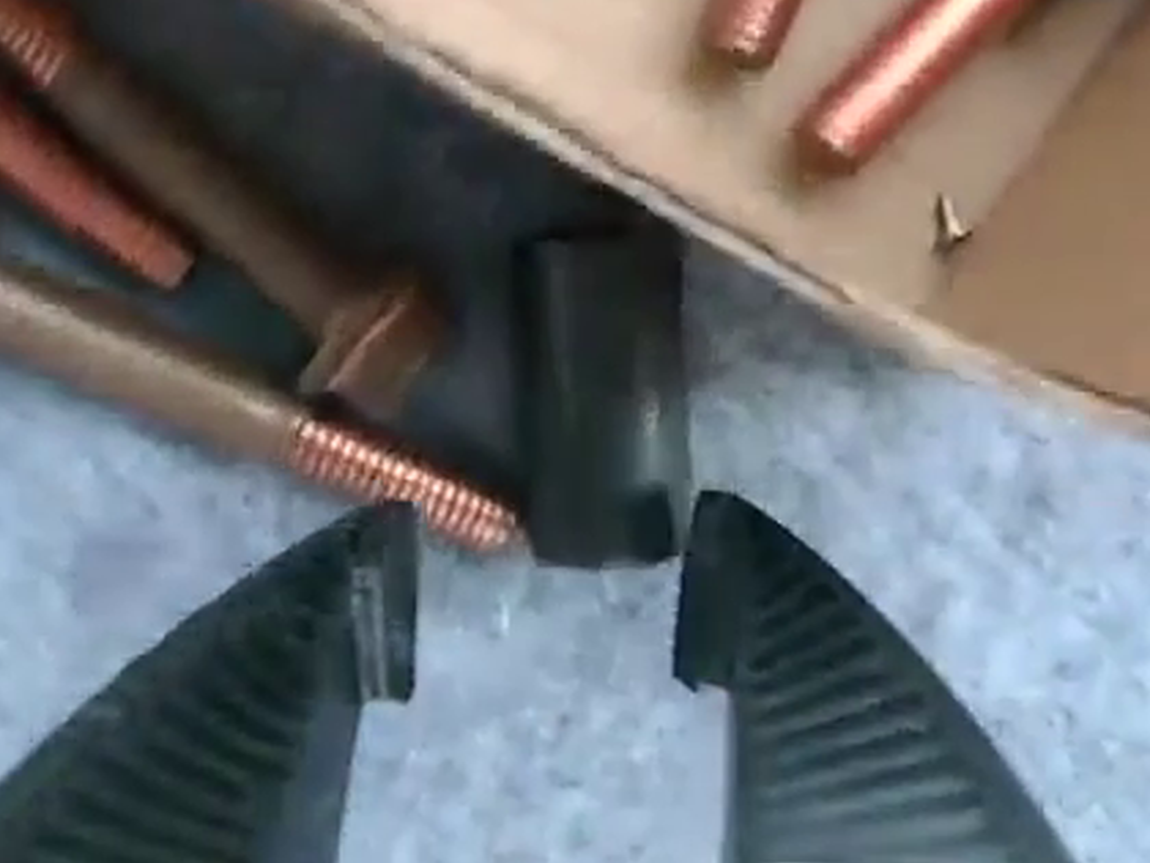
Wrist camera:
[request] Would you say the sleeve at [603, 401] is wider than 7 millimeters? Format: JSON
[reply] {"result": true}
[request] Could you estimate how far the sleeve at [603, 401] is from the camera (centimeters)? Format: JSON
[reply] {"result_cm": 12.6}
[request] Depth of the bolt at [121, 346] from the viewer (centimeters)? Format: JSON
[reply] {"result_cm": 13.0}
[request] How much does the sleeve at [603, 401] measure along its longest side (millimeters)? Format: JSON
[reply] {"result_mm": 34}
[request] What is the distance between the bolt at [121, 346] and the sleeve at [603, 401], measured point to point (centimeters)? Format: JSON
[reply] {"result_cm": 5.1}
